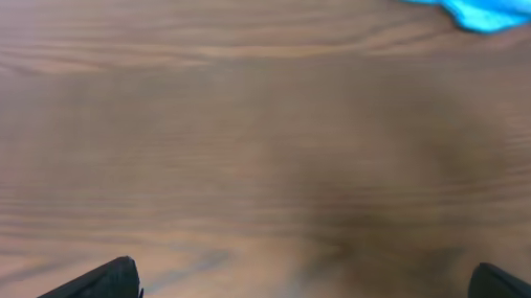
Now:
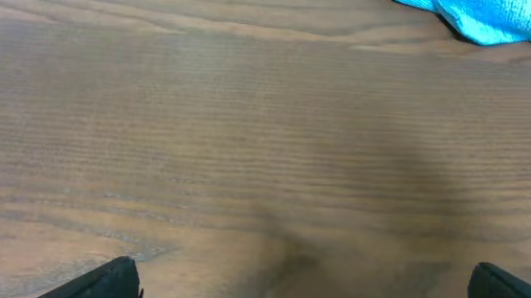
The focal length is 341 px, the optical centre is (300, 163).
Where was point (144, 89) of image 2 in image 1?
[187, 121]
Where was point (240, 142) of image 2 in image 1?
[273, 159]
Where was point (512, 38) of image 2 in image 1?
[516, 20]
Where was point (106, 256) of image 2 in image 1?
[181, 266]
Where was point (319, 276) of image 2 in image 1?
[351, 267]
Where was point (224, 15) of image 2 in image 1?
[244, 39]
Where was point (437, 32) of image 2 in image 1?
[441, 26]
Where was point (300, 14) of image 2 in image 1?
[311, 27]
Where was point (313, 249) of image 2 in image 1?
[343, 245]
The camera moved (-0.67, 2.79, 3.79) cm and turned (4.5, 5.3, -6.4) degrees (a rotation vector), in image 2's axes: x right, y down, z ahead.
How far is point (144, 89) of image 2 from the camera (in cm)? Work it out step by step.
In image 1: (187, 121)
Lens distortion: small
Without the rotation = (187, 121) rotated by (-4.5, -5.3, 6.4) degrees = (156, 133)
Parallax in y = 133 - 89 = 44 px
Pixels from centre = 133 - 163 = -30 px
Depth = (focal length × move down - pixels from centre × move ahead) / parallax = (341 × 2.79 - (-30) × 3.79) / 44 = (951.39 - (-113.7)) / 44 = 1065.09 / 44 = 24.2 cm
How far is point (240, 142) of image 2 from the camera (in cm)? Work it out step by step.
In image 1: (273, 159)
Lens distortion: small
Without the rotation = (273, 159) rotated by (-4.5, -5.3, 6.4) degrees = (240, 181)
Parallax in y = 181 - 142 = 39 px
Pixels from centre = 181 - 163 = 18 px
Depth = (focal length × move down - pixels from centre × move ahead) / parallax = (341 × 2.79 - 18 × 3.79) / 39 = (951.39 - 68.22) / 39 = 883.17 / 39 = 22.6 cm
